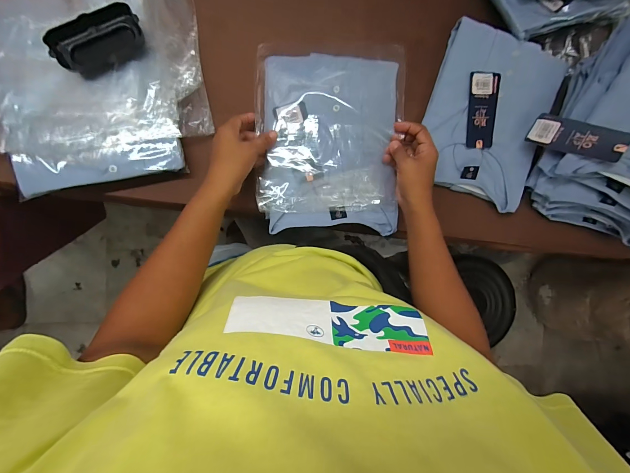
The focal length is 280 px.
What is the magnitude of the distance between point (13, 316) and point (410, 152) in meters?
1.692

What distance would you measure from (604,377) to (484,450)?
218.3 cm

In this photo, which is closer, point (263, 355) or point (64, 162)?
point (263, 355)

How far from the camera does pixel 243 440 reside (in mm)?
134

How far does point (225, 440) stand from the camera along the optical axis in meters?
0.133

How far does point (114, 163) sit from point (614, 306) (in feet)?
5.327

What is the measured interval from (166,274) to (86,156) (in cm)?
22.1

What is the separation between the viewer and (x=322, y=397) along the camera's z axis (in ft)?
0.543

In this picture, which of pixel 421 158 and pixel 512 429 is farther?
pixel 421 158

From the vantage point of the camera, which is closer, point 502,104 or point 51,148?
point 51,148

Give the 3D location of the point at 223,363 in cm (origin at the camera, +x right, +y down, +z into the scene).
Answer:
(-5.2, 7.3, 16.3)

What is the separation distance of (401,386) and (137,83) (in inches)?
18.96

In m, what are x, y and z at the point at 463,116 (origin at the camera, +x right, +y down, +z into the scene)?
(0.252, -0.204, 0.483)

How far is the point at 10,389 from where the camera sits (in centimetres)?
16.8

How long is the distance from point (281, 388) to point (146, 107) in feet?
1.342

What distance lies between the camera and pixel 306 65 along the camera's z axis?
438 mm

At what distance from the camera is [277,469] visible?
0.416 ft

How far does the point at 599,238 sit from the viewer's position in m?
0.582

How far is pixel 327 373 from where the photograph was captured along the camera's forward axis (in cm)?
18.0

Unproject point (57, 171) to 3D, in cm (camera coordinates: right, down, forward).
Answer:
(-34.3, -8.7, 38.0)

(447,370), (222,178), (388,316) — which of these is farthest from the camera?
(222,178)

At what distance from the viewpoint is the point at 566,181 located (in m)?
0.484

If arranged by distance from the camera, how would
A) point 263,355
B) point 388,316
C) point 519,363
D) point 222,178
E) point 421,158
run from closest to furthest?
point 263,355 < point 388,316 < point 222,178 < point 421,158 < point 519,363
